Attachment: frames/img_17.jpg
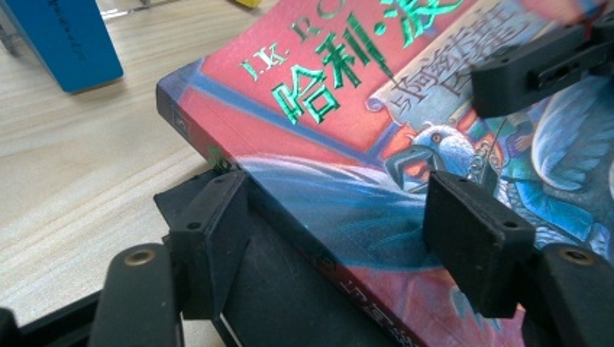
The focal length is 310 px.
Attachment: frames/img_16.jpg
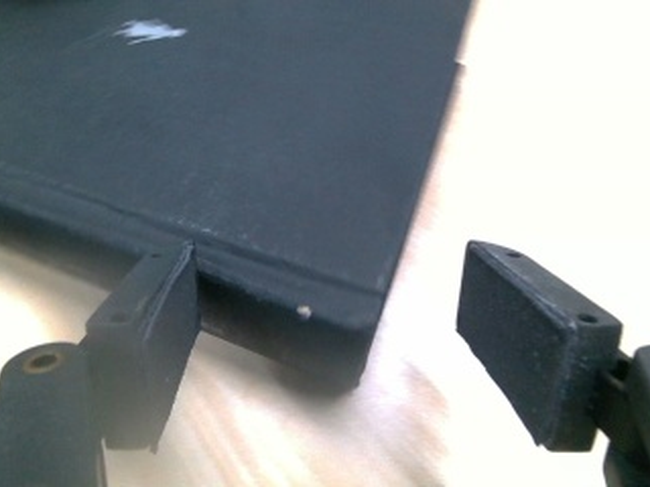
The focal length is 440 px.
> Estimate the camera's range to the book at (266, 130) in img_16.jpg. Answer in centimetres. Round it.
13cm.
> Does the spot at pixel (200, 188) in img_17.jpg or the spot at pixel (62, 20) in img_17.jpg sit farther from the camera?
The spot at pixel (62, 20) in img_17.jpg.
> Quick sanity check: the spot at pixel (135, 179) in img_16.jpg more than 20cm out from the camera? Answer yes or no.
No.
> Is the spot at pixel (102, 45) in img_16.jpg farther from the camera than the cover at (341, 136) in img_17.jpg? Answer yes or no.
Yes.
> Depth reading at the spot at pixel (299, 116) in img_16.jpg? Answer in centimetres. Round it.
13cm.
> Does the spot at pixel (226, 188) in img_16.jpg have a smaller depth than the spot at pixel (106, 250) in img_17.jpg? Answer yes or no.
Yes.
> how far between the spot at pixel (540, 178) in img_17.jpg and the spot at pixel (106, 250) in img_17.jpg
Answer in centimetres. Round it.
17cm.
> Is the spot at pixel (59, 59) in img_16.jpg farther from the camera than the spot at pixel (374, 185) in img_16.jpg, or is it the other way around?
The spot at pixel (59, 59) in img_16.jpg.
